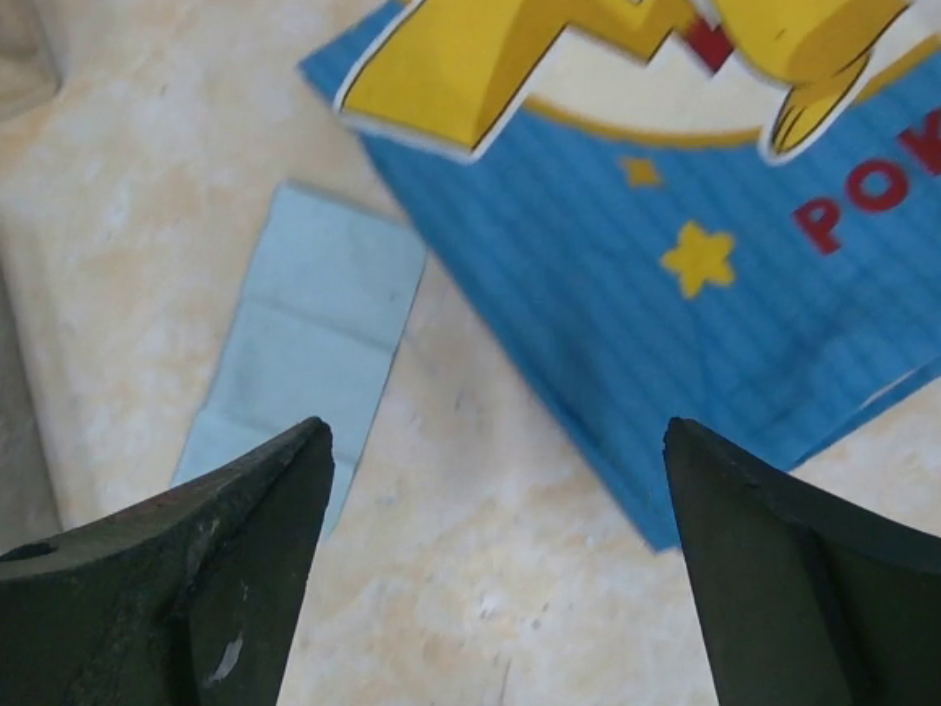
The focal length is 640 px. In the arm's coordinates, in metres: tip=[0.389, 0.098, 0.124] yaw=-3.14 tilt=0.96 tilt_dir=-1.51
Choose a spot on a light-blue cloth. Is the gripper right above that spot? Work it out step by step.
Light-blue cloth: pixel (333, 275)
Going straight down, the gripper lands at: (528, 417)
Gap right in the image ≈ -0.081 m
Gap up in the image ≈ 0.058 m
Image right, in the arm's axes = (cos(yaw), sin(yaw)) = (cos(-3.14), sin(-3.14)) = (-1.000, -0.002)
Image up, in the arm's axes = (-sin(yaw), cos(yaw)) = (0.002, -1.000)
Move = gap right × image right + gap up × image up = -0.081 × (-1.000, -0.002) + 0.058 × (0.002, -1.000) = (0.081, -0.058) m
Target = tip + move = (0.389, 0.098) + (0.081, -0.058) = (0.470, 0.040) m
Distance to move = √(0.081² + (-0.058)²) = 0.100 m
Lined up (within 0.02 m)? 0.100 ≥ 0.02, so no
